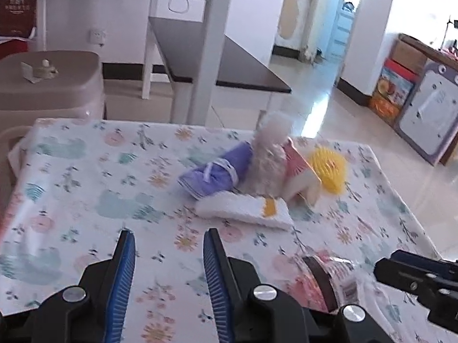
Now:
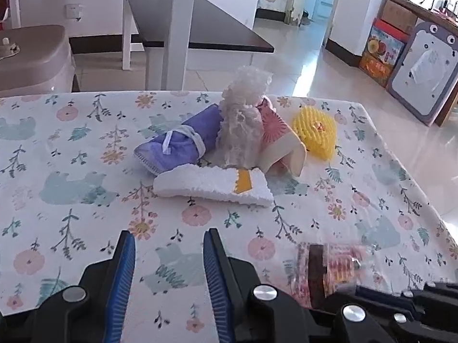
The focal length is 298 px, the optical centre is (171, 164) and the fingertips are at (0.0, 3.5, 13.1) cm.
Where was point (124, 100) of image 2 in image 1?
[165, 132]
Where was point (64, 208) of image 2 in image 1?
[118, 222]
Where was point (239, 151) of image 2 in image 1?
[267, 183]
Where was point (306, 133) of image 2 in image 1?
[321, 170]
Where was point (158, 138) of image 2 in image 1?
[199, 168]
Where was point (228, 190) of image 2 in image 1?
[257, 214]
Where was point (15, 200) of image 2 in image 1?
[72, 211]
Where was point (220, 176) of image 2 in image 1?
[251, 203]
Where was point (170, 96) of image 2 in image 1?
[205, 132]
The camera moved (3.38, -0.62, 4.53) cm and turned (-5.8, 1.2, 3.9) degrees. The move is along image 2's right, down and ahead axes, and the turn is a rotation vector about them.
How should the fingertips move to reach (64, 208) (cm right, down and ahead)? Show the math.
Match in image 1: (118, 222)
Lens distortion: too large to triangulate
Depth by eye ~ 22.5 cm
Right of the camera ~ -8.5 cm
Down from the camera ~ 3.5 cm
Offset = (right, down, depth) - fingertips = (-8.5, 3.5, 22.5) - (0.0, 3.5, 13.1) = (-8.5, 0.0, 9.4) cm
Between the fingers? no
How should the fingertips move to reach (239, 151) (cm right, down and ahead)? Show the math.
Match in image 1: (267, 183)
Lens distortion: too large to triangulate
Depth by eye ~ 25.7 cm
Right of the camera ~ 6.0 cm
Down from the camera ~ -1.2 cm
Offset = (right, down, depth) - fingertips = (6.0, -1.2, 25.7) - (0.0, 3.5, 13.1) = (6.0, -4.7, 12.6) cm
Between the fingers? no
